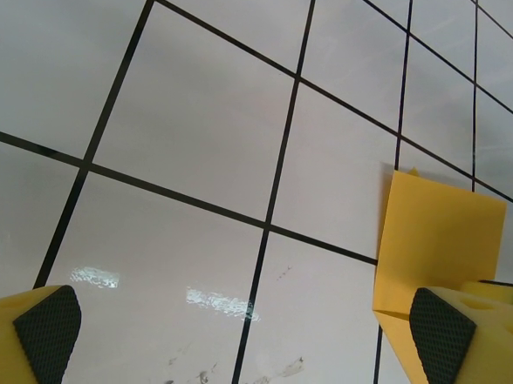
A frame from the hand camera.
For the sheet @ (438, 236), what's the left/right correction for the gripper in cm? Answer: right by 14.4
Estimate the camera's range to the sheet @ (438, 236). In cm, please. Leave out the unit. Answer: 25.3
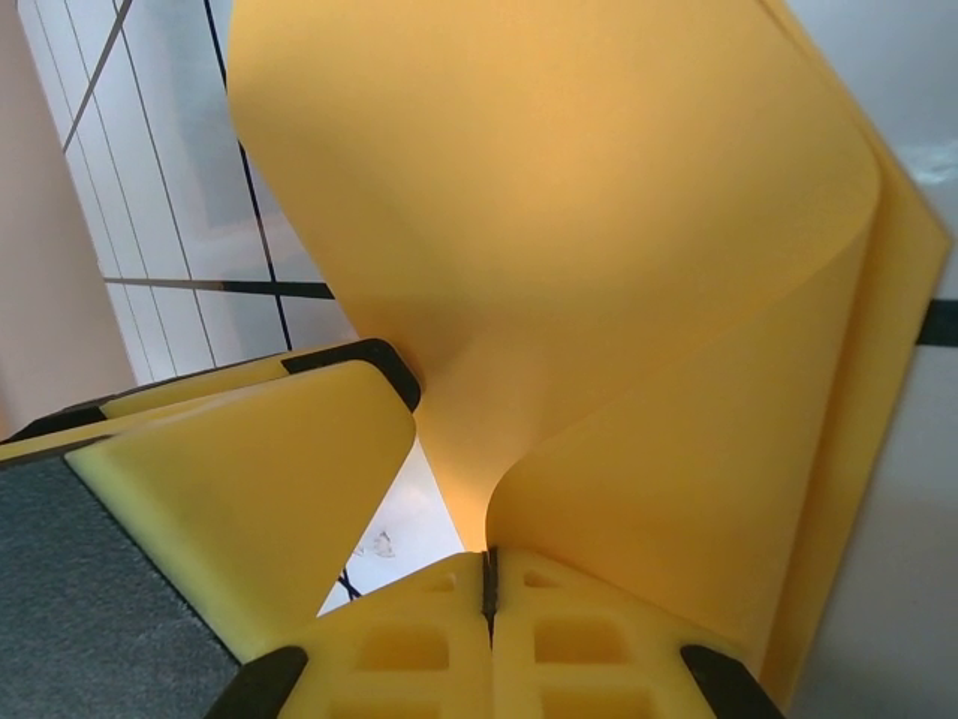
For the sheet @ (600, 255), what's the left/right correction for the gripper in cm? Answer: right by 1.3
Estimate the camera's range to the sheet @ (600, 255). In cm, please. Leave out the unit. Answer: 7.5
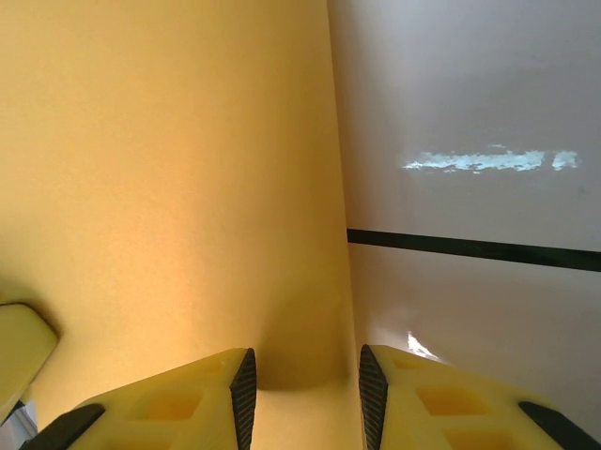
For the paper @ (169, 187), what's the left/right correction for the gripper in cm? Answer: left by 4.4
Estimate the camera's range to the paper @ (169, 187). In cm, please. Leave out the unit. Answer: 11.7
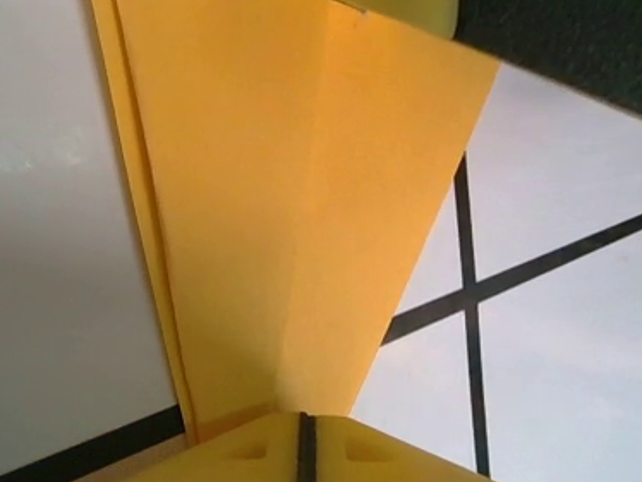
For the paper @ (285, 182), what's the left/right correction for the gripper in cm? Answer: left by 0.3
Estimate the camera's range to the paper @ (285, 182). In cm, please. Leave out the unit. Answer: 9.4
